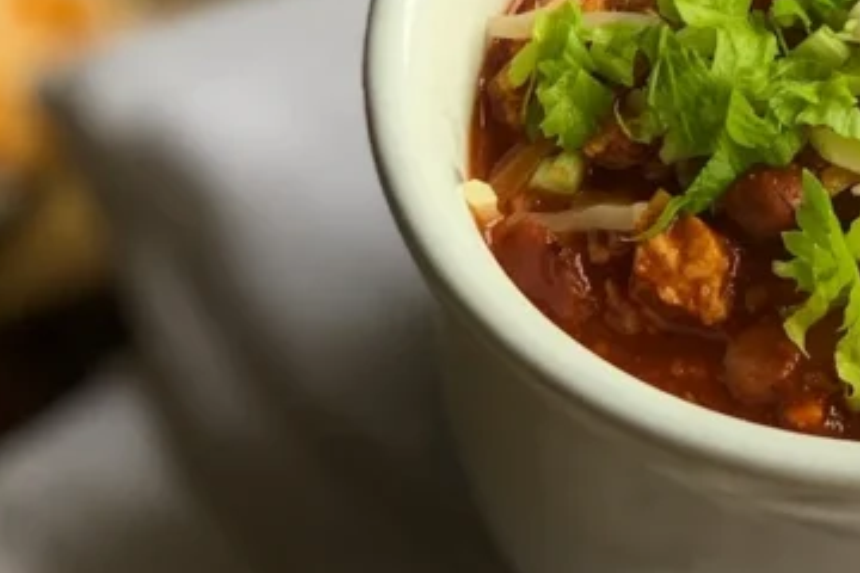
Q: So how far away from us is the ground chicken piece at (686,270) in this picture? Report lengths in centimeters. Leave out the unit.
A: 33.4
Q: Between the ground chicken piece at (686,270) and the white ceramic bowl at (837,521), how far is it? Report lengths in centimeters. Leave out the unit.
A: 3.3
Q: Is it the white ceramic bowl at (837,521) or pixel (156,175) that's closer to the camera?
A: white ceramic bowl at (837,521)
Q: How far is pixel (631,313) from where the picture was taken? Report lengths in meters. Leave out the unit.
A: 0.335
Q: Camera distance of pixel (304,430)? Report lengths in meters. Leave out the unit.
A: 0.413
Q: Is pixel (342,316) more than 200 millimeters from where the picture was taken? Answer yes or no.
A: Yes
